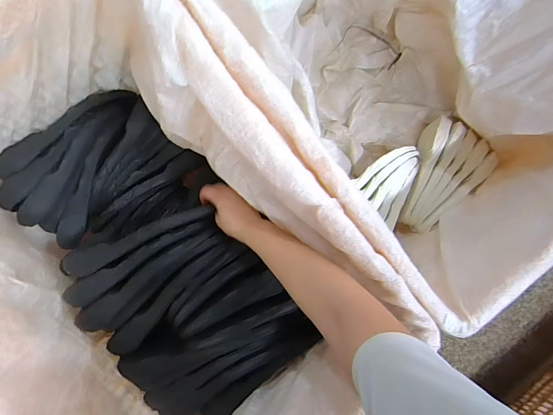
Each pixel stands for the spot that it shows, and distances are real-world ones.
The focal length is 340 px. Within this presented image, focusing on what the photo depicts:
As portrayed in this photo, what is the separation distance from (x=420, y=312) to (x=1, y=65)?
0.634 meters

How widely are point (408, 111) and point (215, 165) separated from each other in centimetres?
54.2

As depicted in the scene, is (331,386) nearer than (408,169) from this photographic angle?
Yes

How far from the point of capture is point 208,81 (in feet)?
1.296

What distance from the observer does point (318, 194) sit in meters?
0.407

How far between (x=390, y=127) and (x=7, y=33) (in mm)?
734

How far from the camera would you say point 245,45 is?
40.8cm

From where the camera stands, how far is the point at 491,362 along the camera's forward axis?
1.294 meters

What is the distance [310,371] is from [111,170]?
504 millimetres

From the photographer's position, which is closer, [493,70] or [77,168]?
[493,70]

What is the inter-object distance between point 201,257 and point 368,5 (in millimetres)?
632

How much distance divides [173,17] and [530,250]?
0.536 m

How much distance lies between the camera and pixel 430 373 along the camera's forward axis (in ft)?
0.809

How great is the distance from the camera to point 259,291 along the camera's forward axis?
1.812 feet

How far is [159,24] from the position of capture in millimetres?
390

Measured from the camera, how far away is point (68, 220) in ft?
2.047

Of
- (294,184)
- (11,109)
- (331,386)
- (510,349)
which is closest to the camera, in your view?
(294,184)

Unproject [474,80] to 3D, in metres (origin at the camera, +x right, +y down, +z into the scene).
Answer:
(0.342, -0.220, 0.582)

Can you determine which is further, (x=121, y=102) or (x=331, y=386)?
(x=121, y=102)

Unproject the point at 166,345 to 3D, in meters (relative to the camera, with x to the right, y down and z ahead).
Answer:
(-0.186, 0.233, 0.567)

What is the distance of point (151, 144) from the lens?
662 mm

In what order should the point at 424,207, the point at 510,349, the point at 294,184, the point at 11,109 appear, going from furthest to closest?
the point at 510,349, the point at 424,207, the point at 11,109, the point at 294,184

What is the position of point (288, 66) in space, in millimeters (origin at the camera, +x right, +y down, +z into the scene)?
(19, -231, 554)
